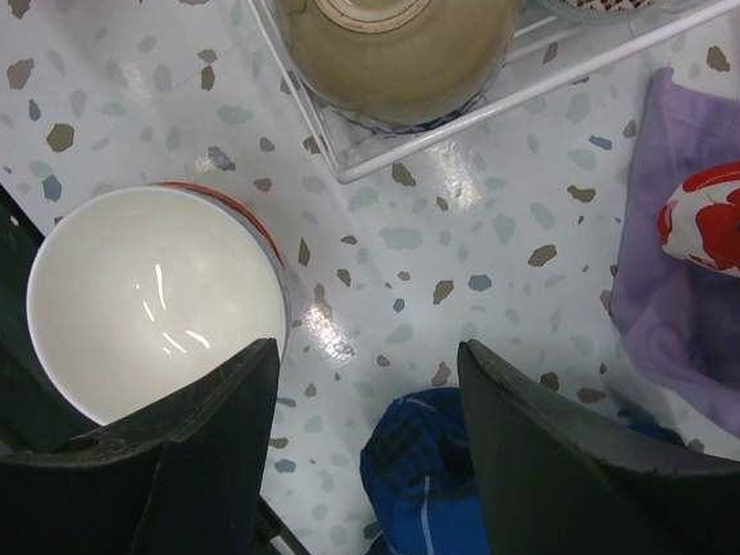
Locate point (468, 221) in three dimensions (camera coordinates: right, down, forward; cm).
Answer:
(6.5, -3.7, 33.7)

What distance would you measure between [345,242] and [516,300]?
125 mm

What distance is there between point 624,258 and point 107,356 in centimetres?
32.1

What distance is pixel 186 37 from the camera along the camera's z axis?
0.30 metres

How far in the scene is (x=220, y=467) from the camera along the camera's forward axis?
0.09 meters

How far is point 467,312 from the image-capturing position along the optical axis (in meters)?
0.35

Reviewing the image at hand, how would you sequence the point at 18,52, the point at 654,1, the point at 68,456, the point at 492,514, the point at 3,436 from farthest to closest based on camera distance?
the point at 3,436
the point at 18,52
the point at 654,1
the point at 492,514
the point at 68,456

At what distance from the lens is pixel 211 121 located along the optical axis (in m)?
0.31

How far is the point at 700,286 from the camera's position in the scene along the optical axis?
0.33 meters

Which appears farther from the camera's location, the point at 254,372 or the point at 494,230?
the point at 494,230

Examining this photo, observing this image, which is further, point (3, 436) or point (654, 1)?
point (3, 436)

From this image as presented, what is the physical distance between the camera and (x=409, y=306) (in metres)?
0.35

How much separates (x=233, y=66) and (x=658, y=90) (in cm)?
25.5

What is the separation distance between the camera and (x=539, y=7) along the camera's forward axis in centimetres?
30.4

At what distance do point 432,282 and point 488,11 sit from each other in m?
0.18

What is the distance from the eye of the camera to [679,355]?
304 millimetres

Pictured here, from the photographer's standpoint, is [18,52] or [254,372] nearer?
[254,372]

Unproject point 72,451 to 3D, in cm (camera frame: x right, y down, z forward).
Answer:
(-3.9, 2.3, 6.6)

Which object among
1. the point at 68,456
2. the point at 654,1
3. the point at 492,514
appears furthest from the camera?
the point at 654,1

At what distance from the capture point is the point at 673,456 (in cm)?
6.3

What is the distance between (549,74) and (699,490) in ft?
1.04

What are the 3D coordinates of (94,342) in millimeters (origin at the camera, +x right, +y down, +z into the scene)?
(-136, 32, 251)

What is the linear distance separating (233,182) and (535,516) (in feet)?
0.94
